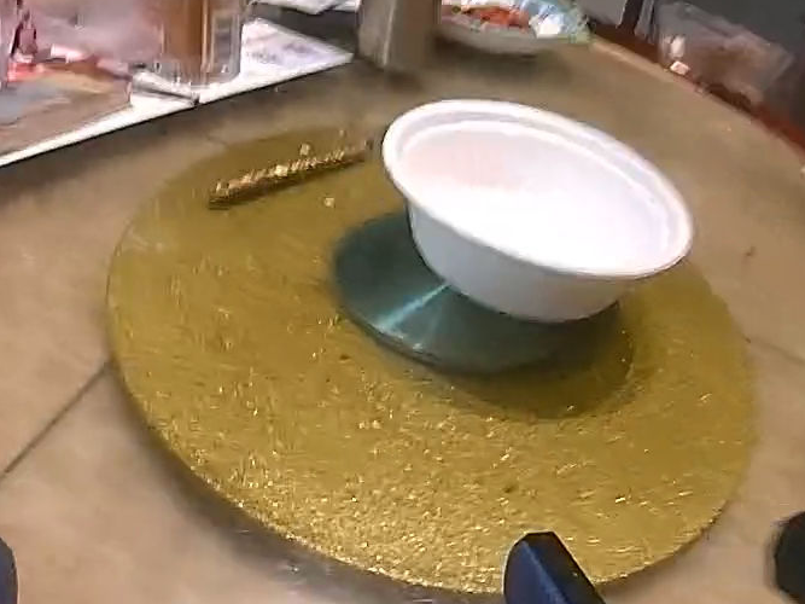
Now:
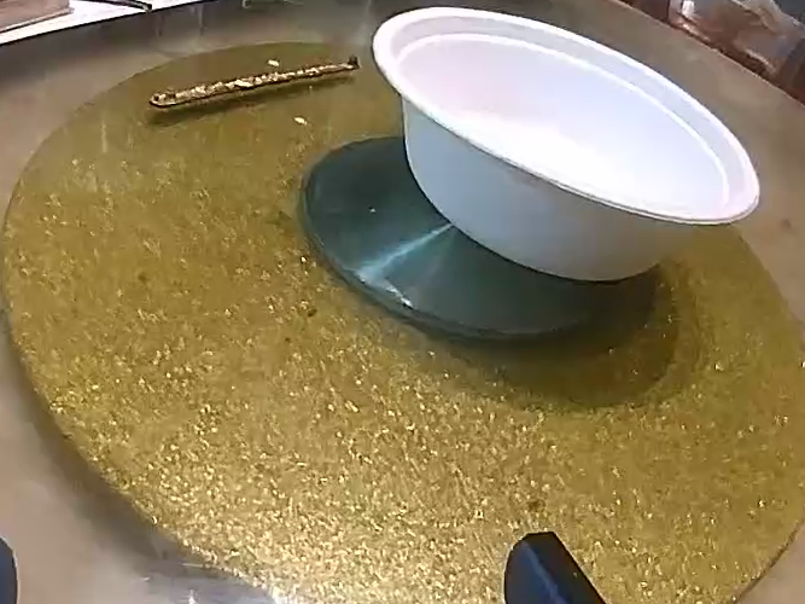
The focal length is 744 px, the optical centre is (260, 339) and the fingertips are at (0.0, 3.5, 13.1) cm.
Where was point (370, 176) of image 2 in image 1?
[385, 246]
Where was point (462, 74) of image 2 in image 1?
[452, 161]
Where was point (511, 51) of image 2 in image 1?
[493, 135]
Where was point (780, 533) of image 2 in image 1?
[710, 508]
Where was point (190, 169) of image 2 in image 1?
[245, 246]
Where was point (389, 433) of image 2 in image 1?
[402, 443]
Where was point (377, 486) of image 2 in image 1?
[394, 479]
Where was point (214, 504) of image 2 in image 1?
[281, 495]
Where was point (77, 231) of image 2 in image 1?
[165, 300]
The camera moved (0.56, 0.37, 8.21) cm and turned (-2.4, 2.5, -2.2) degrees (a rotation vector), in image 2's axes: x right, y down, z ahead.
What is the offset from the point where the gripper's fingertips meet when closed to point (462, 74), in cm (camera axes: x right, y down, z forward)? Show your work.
Match in image 1: (452, 161)
Lens distortion: too large to triangulate
Estimated depth ≈ 27.7 cm
Right of the camera ≈ 8.1 cm
Down from the camera ≈ -10.6 cm
From the fingertips = (right, down, depth) − fingertips = (8.1, -10.6, 27.7) − (0.0, 3.5, 13.1) = (8.1, -14.1, 14.6) cm
Would closing now pinch that exact spot? no
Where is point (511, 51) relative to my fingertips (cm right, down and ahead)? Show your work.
Match in image 1: (493, 135)
Lens distortion: too large to triangulate
Estimated depth ≈ 28.4 cm
Right of the camera ≈ 10.6 cm
Down from the camera ≈ -12.1 cm
From the fingertips = (right, down, depth) − fingertips = (10.6, -12.1, 28.4) − (0.0, 3.5, 13.1) = (10.6, -15.6, 15.3) cm
Would closing now pinch that exact spot? no
